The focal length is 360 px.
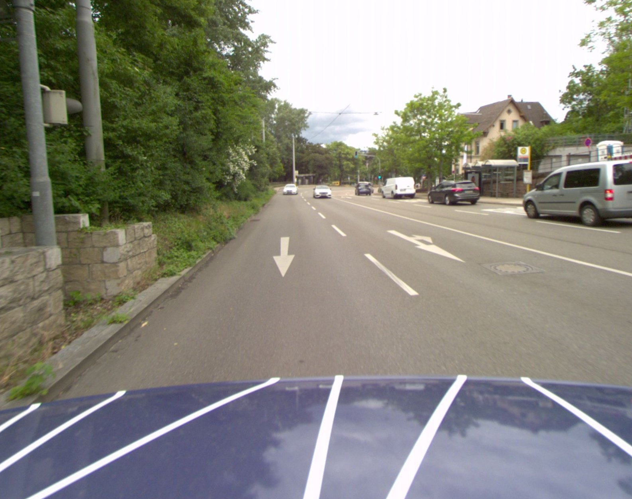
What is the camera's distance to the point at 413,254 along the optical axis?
8.43 metres

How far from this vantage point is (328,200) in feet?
112

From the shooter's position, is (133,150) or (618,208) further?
(618,208)

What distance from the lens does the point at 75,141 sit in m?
6.34

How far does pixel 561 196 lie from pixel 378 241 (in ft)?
19.5

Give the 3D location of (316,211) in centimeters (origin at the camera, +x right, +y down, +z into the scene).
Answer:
(14, -240, 2224)

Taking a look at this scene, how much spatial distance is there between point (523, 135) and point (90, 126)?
3741 cm

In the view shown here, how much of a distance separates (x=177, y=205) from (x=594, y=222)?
37.9ft

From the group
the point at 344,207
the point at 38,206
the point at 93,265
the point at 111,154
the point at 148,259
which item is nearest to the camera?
the point at 38,206

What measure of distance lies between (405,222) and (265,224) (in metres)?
6.08

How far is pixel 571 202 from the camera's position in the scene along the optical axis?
403 inches

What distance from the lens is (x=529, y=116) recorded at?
5148 cm

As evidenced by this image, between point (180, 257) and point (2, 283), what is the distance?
445 cm

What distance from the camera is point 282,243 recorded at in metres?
11.1

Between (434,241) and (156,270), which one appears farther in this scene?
(434,241)

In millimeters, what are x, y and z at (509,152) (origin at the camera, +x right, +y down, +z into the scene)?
(20492, -10176, 35879)

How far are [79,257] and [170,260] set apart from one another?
2.22 m

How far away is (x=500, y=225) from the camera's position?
12.2m

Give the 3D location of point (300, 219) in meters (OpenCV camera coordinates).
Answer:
(-0.66, -1.46, 17.50)

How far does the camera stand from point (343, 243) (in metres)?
10.6

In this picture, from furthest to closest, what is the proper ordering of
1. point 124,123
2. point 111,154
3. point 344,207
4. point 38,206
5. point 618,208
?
point 344,207, point 618,208, point 124,123, point 111,154, point 38,206

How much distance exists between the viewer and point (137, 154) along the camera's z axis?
8.21 m

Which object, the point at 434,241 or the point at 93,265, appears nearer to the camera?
the point at 93,265
